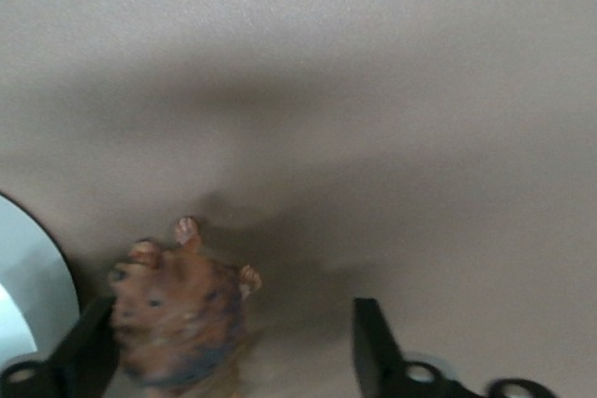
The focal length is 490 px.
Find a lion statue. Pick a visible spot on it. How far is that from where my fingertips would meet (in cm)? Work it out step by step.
Where the fingertips would meet: pixel (237, 317), depth ≈ 16.4 cm
Lion statue: pixel (177, 316), depth ≈ 12.0 cm
Ahead = object depth - fingertip depth = 12.0 - 16.4 = -4.4 cm
Right of the fingertips ≈ -1.2 cm
Down from the fingertips ≈ -1.7 cm
Distance = √(ahead² + right² + down²) = √((-4.4)² + (-1.2)² + (-1.7)²) = 4.9 cm
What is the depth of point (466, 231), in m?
0.20
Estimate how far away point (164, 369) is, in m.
0.12
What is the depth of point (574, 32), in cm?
18.1
